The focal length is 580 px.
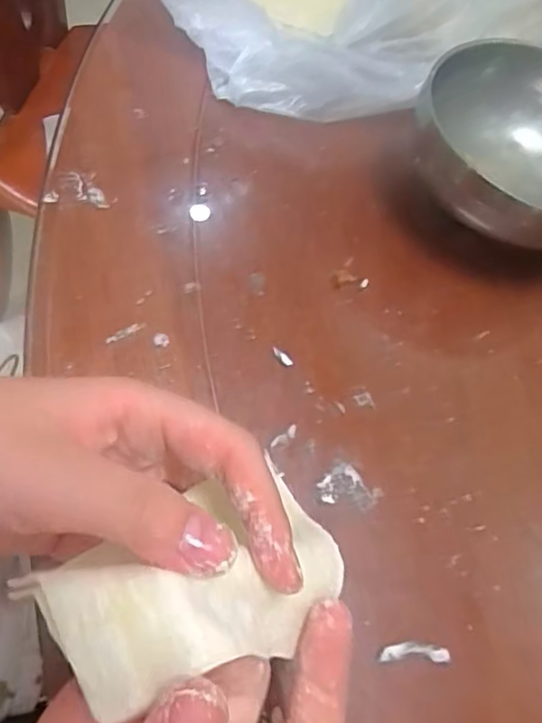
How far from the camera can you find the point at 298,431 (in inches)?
10.75

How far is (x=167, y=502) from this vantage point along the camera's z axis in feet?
0.54

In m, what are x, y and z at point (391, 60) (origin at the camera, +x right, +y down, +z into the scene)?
(0.076, -0.189, 0.342)

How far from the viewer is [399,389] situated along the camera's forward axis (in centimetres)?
29.1

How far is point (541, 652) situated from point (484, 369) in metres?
0.11

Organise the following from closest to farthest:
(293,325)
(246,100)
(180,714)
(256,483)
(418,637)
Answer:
1. (180,714)
2. (256,483)
3. (418,637)
4. (293,325)
5. (246,100)

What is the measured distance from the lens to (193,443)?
0.19 m

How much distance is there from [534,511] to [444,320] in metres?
0.09

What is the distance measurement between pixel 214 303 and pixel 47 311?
0.08m

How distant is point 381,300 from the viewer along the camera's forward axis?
30.5 cm

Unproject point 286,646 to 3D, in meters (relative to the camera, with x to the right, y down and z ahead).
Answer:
(0.002, 0.081, 0.202)

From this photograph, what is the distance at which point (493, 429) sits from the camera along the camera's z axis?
29.4cm

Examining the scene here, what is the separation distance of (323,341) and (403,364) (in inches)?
1.51

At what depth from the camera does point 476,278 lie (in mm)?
322

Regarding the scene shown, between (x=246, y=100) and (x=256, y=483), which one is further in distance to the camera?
(x=246, y=100)

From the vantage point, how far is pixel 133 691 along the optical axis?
153 millimetres

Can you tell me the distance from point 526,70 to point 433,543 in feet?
0.77

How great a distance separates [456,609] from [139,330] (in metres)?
0.17

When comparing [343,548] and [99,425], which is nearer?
[99,425]

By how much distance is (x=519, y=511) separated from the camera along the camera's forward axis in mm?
284

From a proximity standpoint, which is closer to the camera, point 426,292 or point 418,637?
point 418,637

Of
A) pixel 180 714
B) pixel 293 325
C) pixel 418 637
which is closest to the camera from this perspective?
pixel 180 714

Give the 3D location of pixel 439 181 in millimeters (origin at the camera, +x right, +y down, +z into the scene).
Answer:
(90, -100, 315)
